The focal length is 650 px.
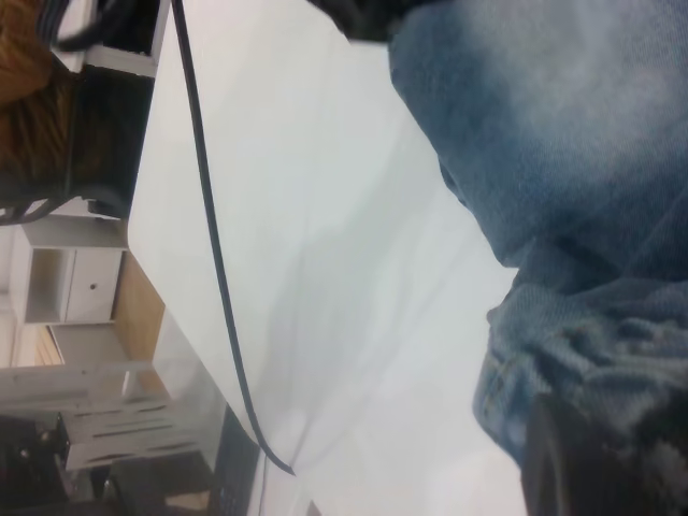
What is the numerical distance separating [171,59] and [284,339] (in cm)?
41.6

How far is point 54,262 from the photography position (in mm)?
3519

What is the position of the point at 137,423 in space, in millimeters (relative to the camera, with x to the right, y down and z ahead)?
(-418, 330, 1374)

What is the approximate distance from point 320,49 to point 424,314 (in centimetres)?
24.4

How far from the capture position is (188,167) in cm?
74.2

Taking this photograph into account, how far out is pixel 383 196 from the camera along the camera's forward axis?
0.460 metres

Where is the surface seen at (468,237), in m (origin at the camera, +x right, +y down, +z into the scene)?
(0.079, -0.017, 0.395)

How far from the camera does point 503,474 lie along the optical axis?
36.7 centimetres

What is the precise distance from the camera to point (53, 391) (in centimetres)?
166.1

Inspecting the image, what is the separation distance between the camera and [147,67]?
166.6 centimetres

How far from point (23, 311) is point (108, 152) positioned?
2.077 m

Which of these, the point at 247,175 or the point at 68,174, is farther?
the point at 68,174

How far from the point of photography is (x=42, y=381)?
1.668m

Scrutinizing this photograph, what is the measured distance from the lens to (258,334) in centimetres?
59.7

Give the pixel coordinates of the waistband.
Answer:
(601, 356)

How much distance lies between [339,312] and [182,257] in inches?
12.23

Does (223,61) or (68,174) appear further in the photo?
(68,174)

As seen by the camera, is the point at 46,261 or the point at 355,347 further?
the point at 46,261
